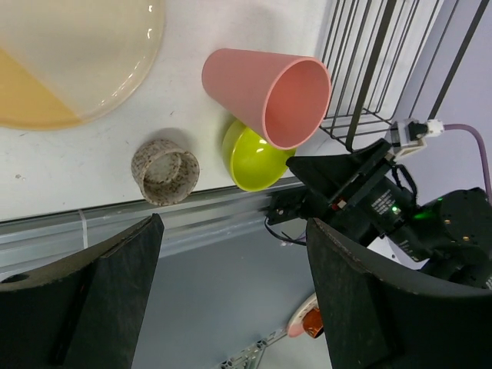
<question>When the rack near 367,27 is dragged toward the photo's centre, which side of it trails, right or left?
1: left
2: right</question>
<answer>2</answer>
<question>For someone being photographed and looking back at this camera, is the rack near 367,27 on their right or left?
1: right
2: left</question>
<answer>2</answer>
